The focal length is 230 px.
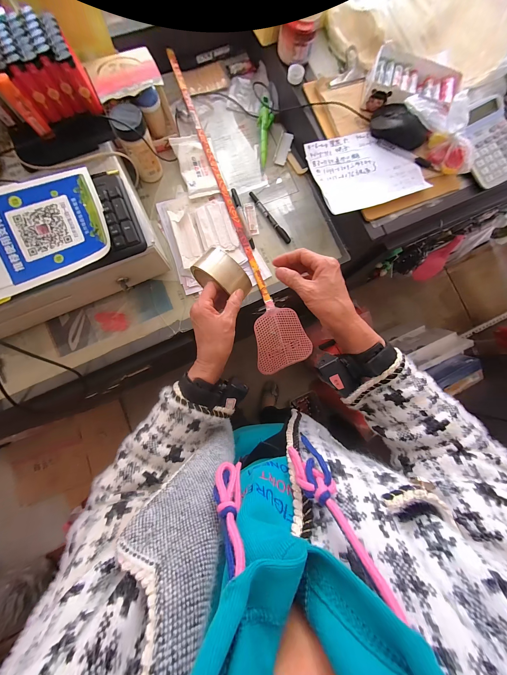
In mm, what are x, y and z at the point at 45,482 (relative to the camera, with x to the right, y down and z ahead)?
(-1037, 725, 1151)

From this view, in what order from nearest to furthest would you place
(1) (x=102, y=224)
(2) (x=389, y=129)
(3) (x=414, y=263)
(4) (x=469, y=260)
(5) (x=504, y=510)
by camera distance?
(5) (x=504, y=510), (1) (x=102, y=224), (2) (x=389, y=129), (3) (x=414, y=263), (4) (x=469, y=260)

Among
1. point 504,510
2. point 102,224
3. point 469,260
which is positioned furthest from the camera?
point 469,260

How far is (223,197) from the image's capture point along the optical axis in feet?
1.617

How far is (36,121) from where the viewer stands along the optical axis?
328 millimetres

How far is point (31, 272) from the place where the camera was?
1.097 ft

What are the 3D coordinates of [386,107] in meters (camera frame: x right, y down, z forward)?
(0.249, -0.432, 0.432)

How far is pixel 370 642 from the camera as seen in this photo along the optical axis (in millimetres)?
121

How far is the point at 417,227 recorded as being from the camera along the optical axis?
0.469 metres

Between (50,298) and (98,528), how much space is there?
345mm

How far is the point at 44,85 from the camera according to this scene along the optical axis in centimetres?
31.3

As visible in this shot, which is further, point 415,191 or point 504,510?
point 415,191

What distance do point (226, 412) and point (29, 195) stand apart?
42.5 centimetres

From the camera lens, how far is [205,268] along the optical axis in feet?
1.057

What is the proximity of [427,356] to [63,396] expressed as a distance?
125.3 centimetres

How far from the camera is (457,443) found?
25.8 cm

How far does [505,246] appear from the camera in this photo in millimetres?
1300

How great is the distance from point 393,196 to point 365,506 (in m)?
0.500

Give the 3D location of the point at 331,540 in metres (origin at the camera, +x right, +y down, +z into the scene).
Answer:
(0.063, 0.165, 0.187)

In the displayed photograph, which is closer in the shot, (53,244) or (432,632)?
(432,632)

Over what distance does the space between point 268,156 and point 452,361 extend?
100.1 cm

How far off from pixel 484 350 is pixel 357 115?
1195 millimetres

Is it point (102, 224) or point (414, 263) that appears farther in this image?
point (414, 263)
